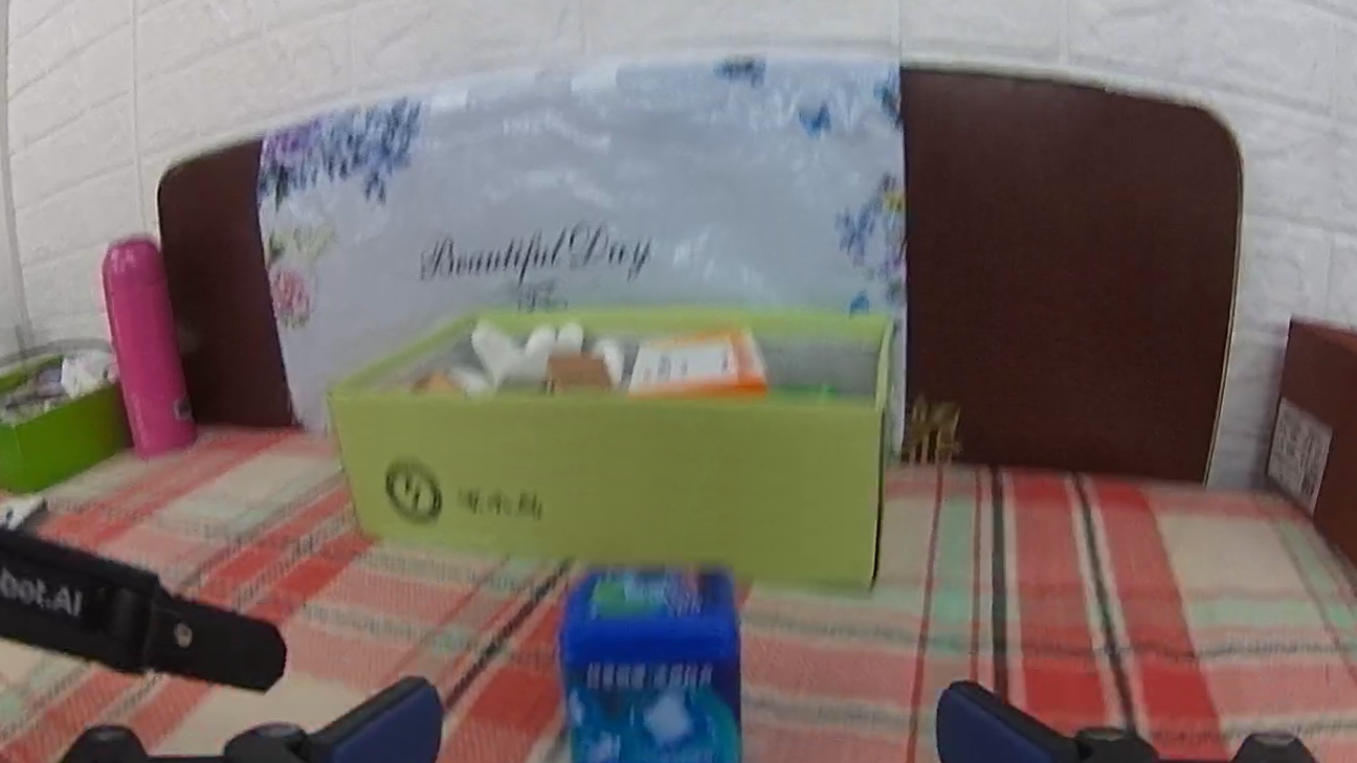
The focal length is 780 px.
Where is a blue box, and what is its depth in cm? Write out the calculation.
Pixel: (651, 641)
Opposite edges: (563, 677), (739, 672)
Size in pixels = √((739 − 563)² + (677 − 672)²) = 176 px
Real size ≈ 5.2 cm
Distance from the camera = focal length × real size ÷ size in pixels = 780 × 5.2 ÷ 176 = 23.0 cm
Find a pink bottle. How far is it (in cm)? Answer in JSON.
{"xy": [134, 277], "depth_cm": 53.3}
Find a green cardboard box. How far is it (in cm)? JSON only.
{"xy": [768, 485], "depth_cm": 32.8}
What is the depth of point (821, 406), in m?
0.305
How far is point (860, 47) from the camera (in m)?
0.405
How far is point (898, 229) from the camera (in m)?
0.425
